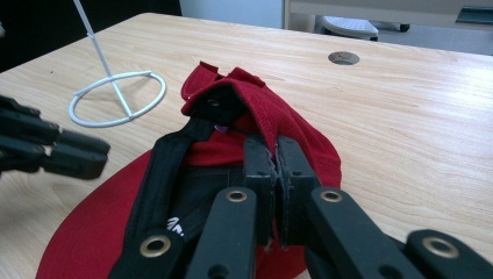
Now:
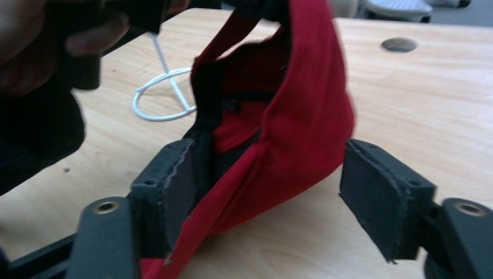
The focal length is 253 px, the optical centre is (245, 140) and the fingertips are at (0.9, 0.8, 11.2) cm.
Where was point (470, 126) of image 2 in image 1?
[402, 134]
